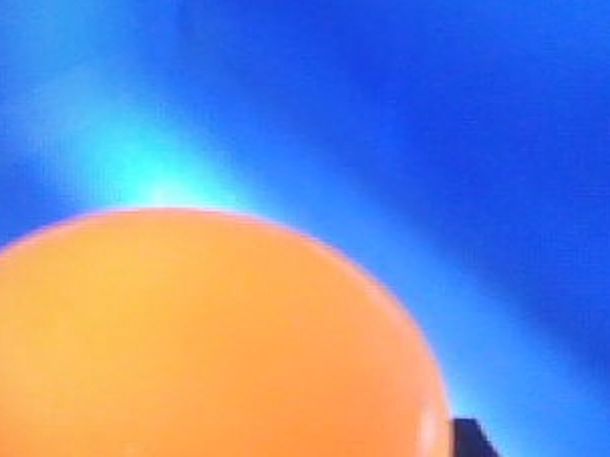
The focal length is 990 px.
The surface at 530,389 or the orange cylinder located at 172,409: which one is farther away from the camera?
the surface at 530,389
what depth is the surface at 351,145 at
14.9 in
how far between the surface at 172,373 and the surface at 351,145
11.7 in
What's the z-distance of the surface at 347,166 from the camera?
14.8 in
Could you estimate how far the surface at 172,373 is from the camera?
3.3 in
